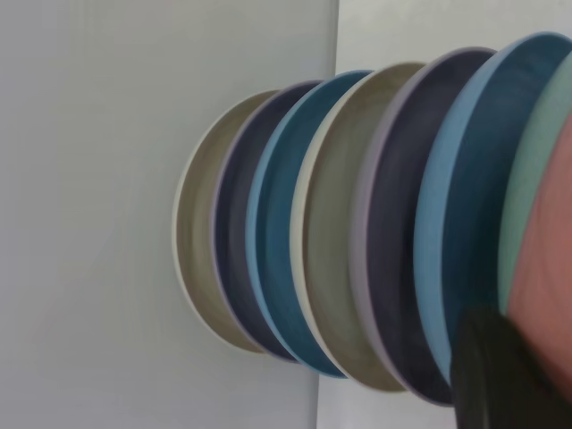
- foreground pick, the point at x=6, y=176 vs the point at x=334, y=384: the point at x=6, y=176
